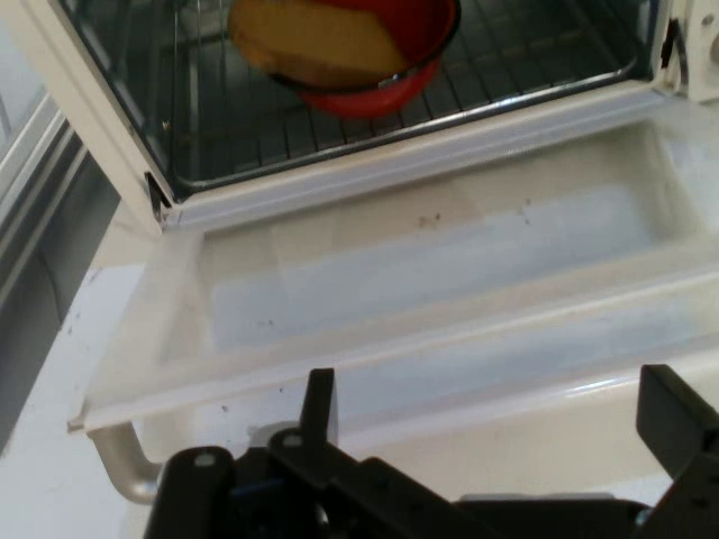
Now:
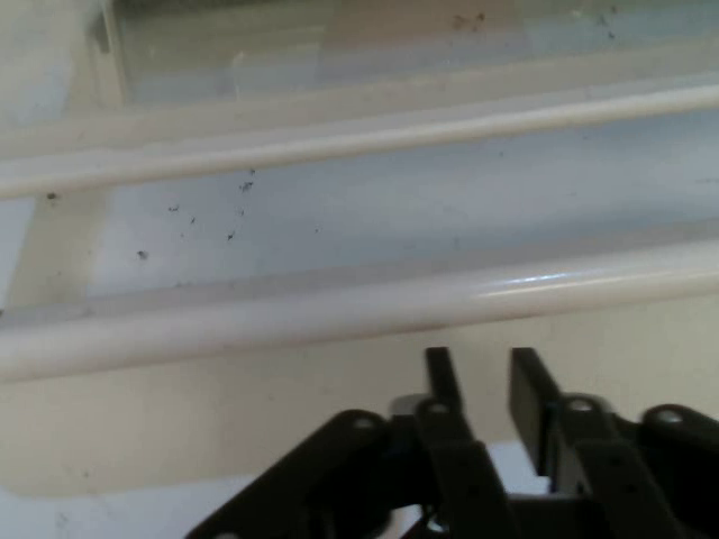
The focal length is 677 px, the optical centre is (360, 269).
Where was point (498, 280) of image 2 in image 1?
[421, 425]
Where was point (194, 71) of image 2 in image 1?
[247, 276]
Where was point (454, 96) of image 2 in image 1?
[384, 335]
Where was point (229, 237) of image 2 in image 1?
[280, 393]
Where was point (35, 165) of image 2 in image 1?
[182, 395]
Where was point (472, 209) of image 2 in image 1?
[439, 358]
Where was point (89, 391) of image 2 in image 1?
hidden
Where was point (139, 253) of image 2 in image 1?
[222, 410]
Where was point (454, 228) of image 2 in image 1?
[428, 372]
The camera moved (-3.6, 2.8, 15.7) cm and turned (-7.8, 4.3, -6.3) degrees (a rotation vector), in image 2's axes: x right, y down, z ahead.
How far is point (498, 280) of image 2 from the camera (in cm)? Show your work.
Match in image 1: (421, 425)
Lens distortion: small
Corrected for the turn = (421, 425) rotated by (7.8, -4.3, 6.3) degrees = (357, 333)
Shift in x = 357 - 498 = -141 px
Pixels from centre = 357 - 360 = -3 px
Depth = (focal length * move right - pixels from centre * move ahead) / shift = (677 * (-3.6) - (-3) * 15.7) / (-141) = (-2437.2 - (-47.1)) / (-141) = -2390.1 / (-141) = 17.0 cm
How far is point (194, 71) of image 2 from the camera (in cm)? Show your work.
Match in image 1: (247, 276)
Lens distortion: small
Corrected for the turn = (247, 276) rotated by (7.8, -4.3, 6.3) degrees = (198, 167)
Shift in y = 167 - 71 = 96 px
Pixels from centre = 167 - 269 = -102 px
Depth = (focal length * move down - pixels from centre * move ahead) / shift = (677 * 2.8 - (-102) * 15.7) / 96 = (1895.6 - (-1601.4)) / 96 = 3497 / 96 = 36.4 cm
